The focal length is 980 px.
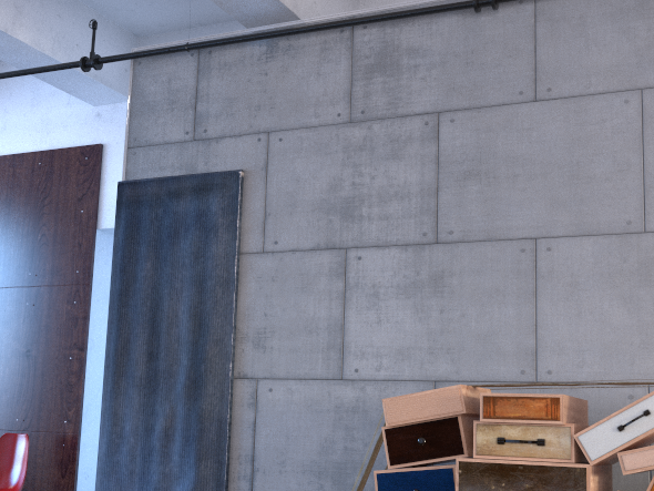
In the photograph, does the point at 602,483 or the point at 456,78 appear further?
the point at 456,78

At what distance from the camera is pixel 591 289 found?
4654mm

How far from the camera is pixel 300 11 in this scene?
5.83 meters

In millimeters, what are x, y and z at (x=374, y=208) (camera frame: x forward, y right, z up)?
(5202, 247, 193)

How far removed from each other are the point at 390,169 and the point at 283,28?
112 cm

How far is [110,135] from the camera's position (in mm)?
7391

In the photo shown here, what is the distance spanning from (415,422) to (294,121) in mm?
2043

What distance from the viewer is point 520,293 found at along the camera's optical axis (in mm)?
4791

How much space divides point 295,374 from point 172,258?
103 cm

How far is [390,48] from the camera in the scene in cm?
534

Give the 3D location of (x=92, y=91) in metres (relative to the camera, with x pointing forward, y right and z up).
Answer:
(7.17, -1.73, 1.13)

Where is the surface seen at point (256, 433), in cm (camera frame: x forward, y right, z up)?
(524, -38, -101)

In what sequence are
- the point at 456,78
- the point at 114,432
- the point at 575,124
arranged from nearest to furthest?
the point at 575,124
the point at 456,78
the point at 114,432

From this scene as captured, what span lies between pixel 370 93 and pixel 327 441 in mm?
1870

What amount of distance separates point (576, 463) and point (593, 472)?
9 centimetres

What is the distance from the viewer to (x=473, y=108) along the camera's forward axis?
16.7ft

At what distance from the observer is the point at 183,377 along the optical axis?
5439 mm

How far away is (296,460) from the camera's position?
5.11 metres

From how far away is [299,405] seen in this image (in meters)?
5.17

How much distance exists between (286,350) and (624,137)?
6.63ft

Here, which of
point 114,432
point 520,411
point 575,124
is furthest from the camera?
point 114,432

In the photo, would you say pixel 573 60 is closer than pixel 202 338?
Yes

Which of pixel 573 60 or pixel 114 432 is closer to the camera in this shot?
pixel 573 60
